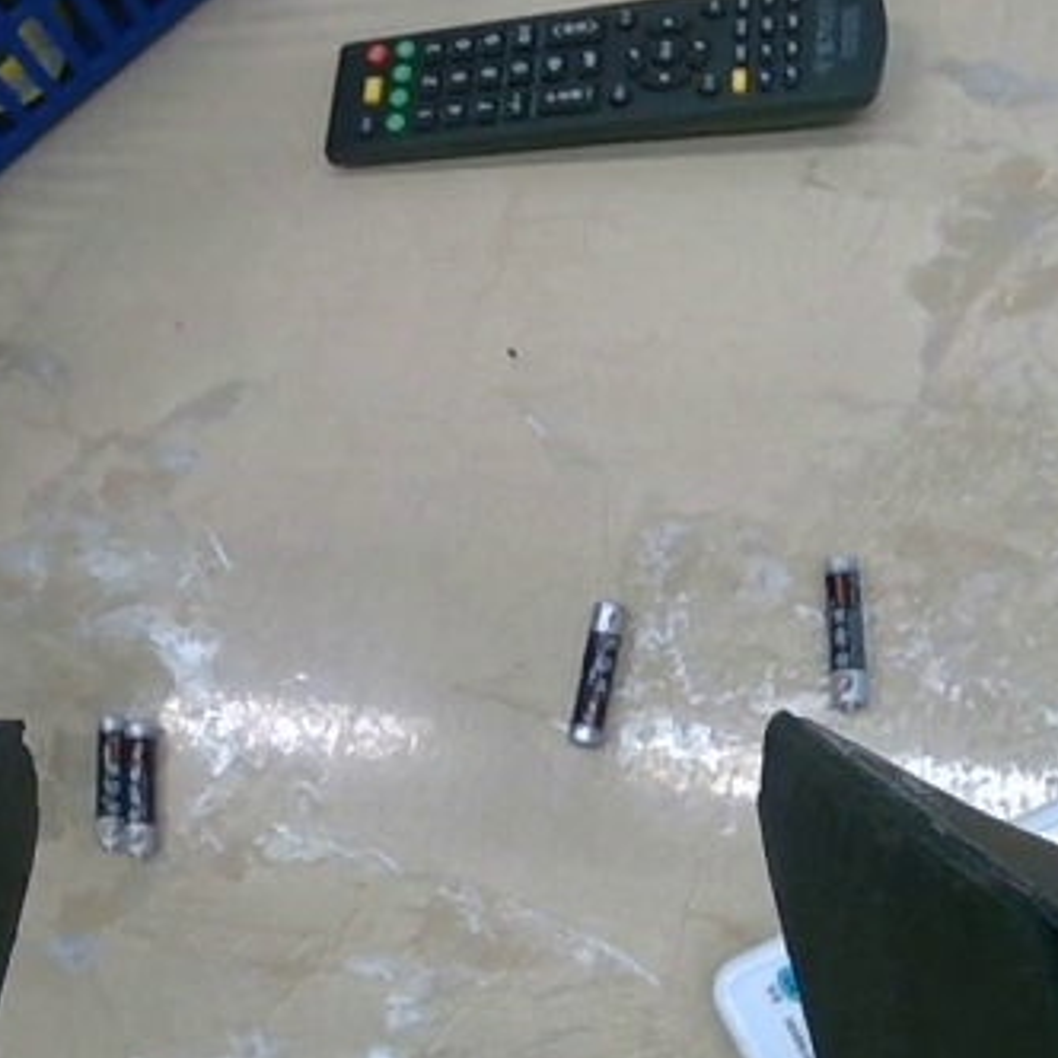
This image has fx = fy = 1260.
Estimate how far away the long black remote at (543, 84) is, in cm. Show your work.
True span ≈ 18.2 cm
Opposite edges: (333, 112), (883, 41)
Apparent span = √((883 − 333)² + (112 − 41)²) = 555 px
Depth = focal length × true span ÷ apparent span = 1260 × 18.2 ÷ 555 = 41.3 cm
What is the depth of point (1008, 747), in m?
0.339
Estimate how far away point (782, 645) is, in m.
0.363
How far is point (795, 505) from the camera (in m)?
0.374
